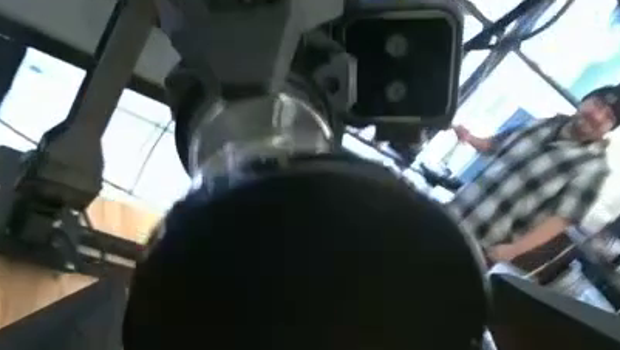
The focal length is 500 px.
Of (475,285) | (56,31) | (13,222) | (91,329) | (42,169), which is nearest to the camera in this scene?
(475,285)

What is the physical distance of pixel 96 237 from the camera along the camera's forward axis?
0.686 metres

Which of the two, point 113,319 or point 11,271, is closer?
point 113,319

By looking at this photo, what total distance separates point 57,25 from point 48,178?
41.5 centimetres

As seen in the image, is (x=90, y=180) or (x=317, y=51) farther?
(x=90, y=180)

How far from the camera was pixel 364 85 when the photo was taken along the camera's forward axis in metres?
0.216

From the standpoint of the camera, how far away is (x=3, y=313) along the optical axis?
1.690 feet

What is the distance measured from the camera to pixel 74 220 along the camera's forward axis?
660 millimetres

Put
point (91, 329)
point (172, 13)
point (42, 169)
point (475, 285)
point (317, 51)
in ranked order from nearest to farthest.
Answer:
point (475, 285), point (91, 329), point (172, 13), point (317, 51), point (42, 169)

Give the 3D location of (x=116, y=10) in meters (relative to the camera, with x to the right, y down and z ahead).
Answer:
(-0.207, -0.176, 0.530)

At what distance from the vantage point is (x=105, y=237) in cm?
70.0

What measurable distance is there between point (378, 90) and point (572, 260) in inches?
131.72

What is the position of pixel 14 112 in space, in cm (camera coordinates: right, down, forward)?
(-51.6, -11.0, 84.0)

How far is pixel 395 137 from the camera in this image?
0.227 m

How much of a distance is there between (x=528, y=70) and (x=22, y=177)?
142.88 inches

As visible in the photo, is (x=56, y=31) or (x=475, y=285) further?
(x=56, y=31)

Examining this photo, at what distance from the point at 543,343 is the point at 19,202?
62.9 centimetres

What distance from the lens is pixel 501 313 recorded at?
10.4 cm

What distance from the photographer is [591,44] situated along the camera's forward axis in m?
3.535

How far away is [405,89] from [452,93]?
1.8cm

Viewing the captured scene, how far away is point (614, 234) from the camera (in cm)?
285.6

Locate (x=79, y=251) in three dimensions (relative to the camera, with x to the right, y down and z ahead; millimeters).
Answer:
(-308, 102, 641)

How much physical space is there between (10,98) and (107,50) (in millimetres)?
437
